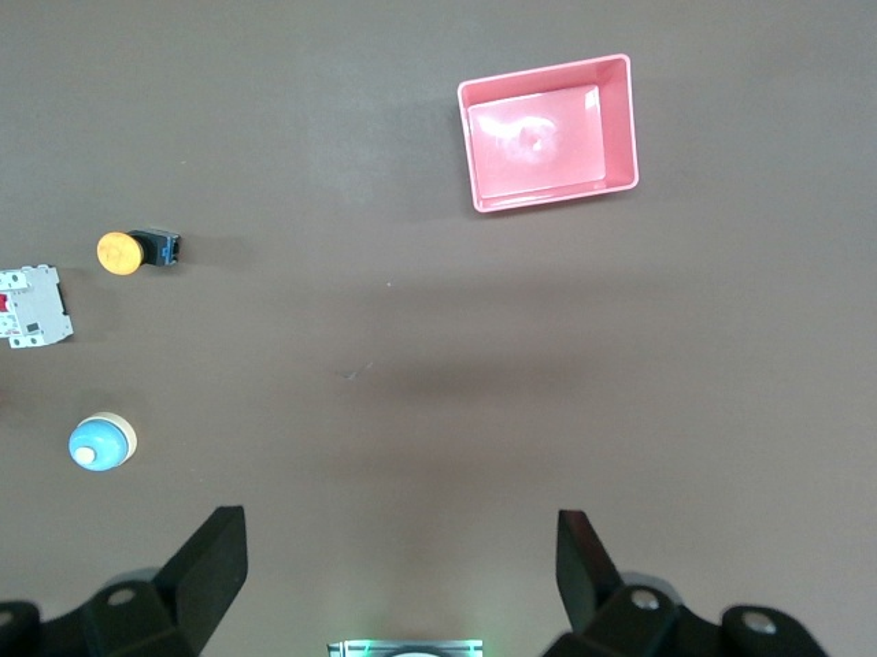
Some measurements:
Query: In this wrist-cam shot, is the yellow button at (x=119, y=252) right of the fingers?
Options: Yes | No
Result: No
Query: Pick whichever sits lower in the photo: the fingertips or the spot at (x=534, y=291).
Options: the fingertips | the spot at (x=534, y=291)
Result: the fingertips
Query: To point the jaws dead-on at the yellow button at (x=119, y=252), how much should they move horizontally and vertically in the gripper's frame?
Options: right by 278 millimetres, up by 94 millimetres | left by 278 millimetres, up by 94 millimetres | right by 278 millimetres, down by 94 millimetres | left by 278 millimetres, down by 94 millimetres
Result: left by 278 millimetres, up by 94 millimetres
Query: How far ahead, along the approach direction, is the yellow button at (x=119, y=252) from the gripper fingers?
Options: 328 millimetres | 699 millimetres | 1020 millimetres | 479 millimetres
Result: 328 millimetres
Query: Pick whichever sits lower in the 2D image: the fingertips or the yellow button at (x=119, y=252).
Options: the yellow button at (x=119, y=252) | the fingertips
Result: the fingertips
